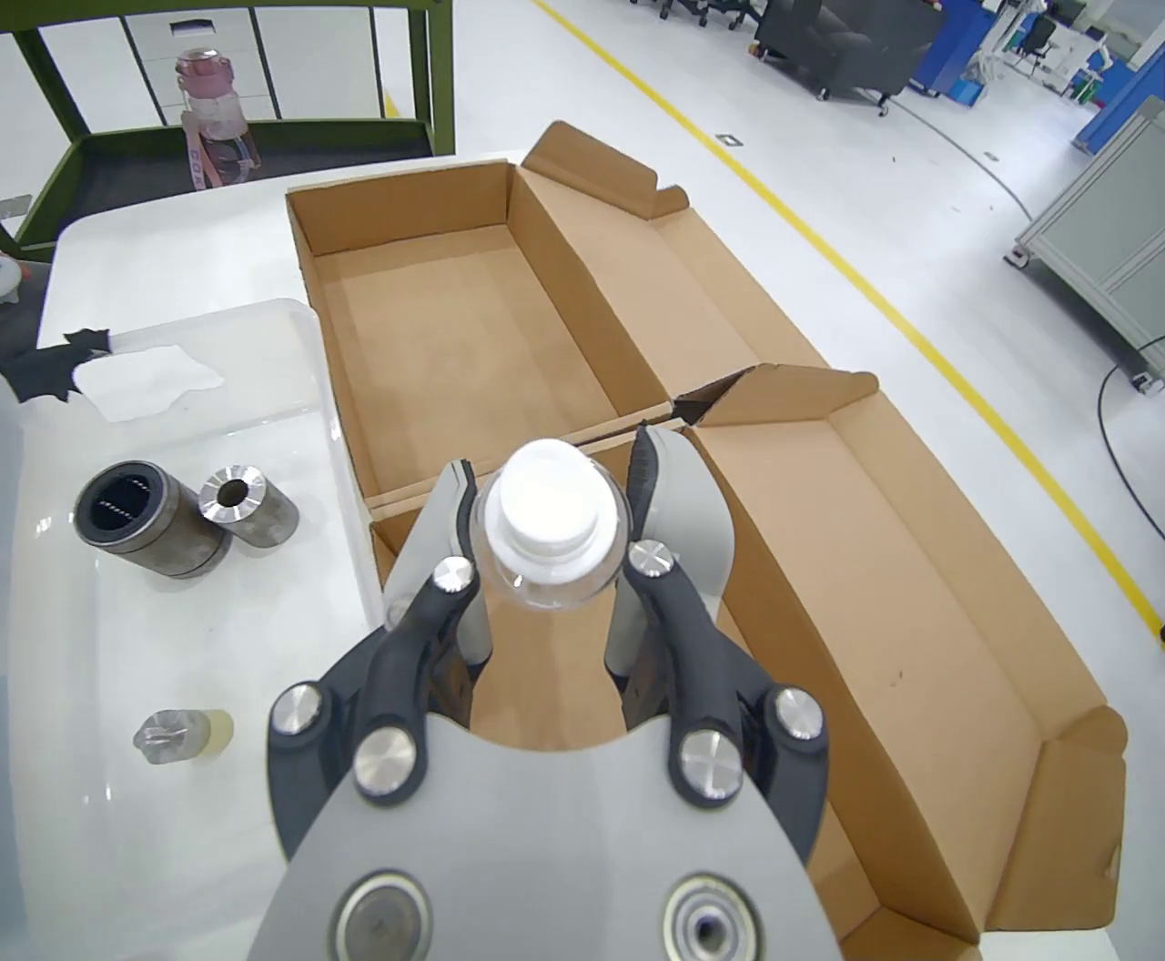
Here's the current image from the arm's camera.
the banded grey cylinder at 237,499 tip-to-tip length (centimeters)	5.9
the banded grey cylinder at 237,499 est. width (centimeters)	3.8
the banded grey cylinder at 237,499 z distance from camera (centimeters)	26.6
